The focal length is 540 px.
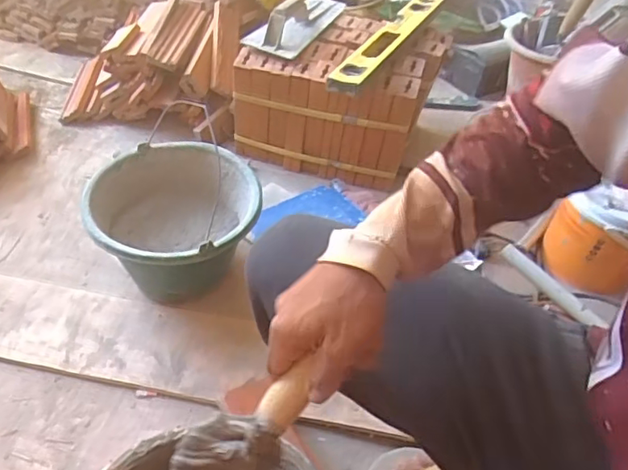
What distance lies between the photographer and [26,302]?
0.842m

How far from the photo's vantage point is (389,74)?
0.977 meters

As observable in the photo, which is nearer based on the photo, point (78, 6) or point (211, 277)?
point (211, 277)

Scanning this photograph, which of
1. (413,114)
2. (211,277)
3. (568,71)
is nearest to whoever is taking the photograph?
(568,71)

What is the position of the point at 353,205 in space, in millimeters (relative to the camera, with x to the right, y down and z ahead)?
(65, -56, 1001)

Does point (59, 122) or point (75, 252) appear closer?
point (75, 252)

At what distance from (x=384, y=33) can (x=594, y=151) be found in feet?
2.522

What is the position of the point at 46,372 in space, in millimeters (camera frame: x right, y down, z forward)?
(-402, 205, 767)

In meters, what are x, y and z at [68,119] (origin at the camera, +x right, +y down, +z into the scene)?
(-0.580, -0.274, 1.192)

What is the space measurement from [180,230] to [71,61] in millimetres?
796

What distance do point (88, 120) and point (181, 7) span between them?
1.122ft

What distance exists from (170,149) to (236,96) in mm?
215

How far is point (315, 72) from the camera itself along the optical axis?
0.974 metres

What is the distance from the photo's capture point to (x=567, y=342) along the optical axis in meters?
0.534

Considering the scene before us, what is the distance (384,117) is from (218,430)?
0.671 metres

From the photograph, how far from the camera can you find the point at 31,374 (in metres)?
0.762

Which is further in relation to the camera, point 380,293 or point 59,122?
point 59,122

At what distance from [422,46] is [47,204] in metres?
0.793

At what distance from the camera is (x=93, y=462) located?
0.696 m

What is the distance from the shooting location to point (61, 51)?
55.66 inches

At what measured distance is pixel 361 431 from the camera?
2.496 feet

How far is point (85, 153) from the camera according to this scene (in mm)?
1127

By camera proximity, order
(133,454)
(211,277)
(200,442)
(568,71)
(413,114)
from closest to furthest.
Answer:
1. (568,71)
2. (200,442)
3. (133,454)
4. (211,277)
5. (413,114)
